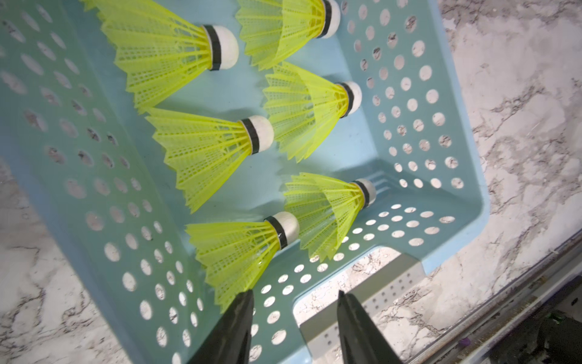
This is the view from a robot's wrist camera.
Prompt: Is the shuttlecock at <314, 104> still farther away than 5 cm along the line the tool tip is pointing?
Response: Yes

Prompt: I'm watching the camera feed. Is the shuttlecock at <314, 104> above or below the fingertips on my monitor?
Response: In the photo, the shuttlecock at <314, 104> is above the fingertips.

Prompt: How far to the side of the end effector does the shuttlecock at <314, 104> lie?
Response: Close to 1.5 cm to the right.

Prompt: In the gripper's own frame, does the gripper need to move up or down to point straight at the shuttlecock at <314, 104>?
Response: Shift up.

